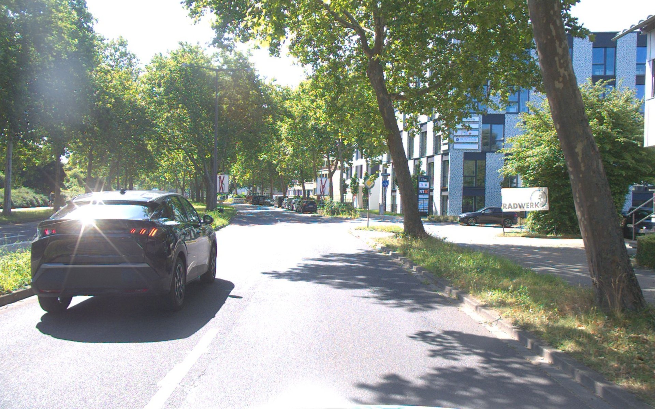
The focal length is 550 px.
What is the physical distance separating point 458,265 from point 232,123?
132 feet

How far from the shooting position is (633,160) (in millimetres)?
27447

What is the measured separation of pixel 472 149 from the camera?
56.4m

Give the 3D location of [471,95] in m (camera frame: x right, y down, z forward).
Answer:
(6.42, -4.66, 25.43)

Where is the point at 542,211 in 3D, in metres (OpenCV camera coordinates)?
(11.72, 0.53, 30.81)

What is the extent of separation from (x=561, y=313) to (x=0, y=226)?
33.9m

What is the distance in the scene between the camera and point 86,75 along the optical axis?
41879mm

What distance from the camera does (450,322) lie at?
7250 mm

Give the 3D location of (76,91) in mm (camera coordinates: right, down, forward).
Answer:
(-17509, -7149, 37681)

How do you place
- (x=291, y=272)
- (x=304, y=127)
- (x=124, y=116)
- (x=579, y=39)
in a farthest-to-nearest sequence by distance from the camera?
(x=304, y=127) > (x=124, y=116) > (x=291, y=272) > (x=579, y=39)

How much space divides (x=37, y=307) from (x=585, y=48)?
6.74m

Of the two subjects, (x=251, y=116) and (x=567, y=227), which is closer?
(x=567, y=227)

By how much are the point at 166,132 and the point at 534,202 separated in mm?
34744

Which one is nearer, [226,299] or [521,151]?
[226,299]

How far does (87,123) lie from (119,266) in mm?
44438

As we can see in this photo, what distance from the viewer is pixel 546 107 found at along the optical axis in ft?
103

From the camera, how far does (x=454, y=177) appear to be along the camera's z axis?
2230 inches

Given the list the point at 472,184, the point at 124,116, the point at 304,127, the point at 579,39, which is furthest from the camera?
the point at 304,127

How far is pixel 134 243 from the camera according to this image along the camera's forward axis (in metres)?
6.41

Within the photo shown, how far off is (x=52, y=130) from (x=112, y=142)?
37.6 feet

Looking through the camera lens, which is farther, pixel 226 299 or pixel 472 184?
pixel 472 184

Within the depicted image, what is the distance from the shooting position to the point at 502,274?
1091 centimetres

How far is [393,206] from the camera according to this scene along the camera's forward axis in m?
63.2
